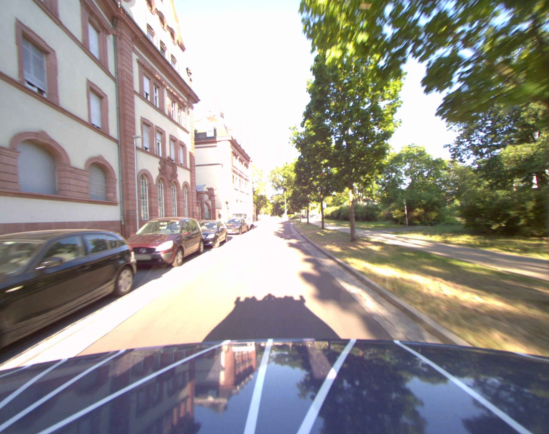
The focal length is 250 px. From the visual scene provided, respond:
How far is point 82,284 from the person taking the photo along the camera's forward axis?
394cm

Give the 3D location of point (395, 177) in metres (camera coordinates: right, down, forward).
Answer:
(35.32, -11.63, 72.34)

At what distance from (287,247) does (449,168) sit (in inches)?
3141

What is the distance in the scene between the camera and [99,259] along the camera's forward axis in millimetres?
4777

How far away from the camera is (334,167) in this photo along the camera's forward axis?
1035 cm

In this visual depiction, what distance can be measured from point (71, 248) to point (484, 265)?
9.11 m

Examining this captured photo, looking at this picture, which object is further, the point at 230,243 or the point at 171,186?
the point at 171,186

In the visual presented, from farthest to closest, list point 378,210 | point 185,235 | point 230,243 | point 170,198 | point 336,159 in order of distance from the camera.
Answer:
point 378,210, point 170,198, point 230,243, point 336,159, point 185,235

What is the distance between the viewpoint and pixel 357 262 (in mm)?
7925

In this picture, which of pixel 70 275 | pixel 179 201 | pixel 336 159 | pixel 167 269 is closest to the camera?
pixel 70 275

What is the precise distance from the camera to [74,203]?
11.8 meters

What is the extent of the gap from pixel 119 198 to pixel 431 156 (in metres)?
78.6

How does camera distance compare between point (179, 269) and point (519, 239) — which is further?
point (519, 239)

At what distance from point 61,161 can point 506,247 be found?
59.6 ft

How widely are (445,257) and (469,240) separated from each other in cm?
382

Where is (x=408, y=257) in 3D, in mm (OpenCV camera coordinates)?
(4235, 1298, 7864)

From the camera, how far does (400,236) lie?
14.2 meters

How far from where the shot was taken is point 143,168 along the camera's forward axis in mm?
18298

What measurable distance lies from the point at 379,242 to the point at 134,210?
15.6m

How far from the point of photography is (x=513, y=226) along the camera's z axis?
918cm

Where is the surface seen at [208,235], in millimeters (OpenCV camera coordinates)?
(-3386, 918, 12470)

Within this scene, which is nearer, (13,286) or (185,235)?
(13,286)

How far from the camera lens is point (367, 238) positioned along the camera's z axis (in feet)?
44.5
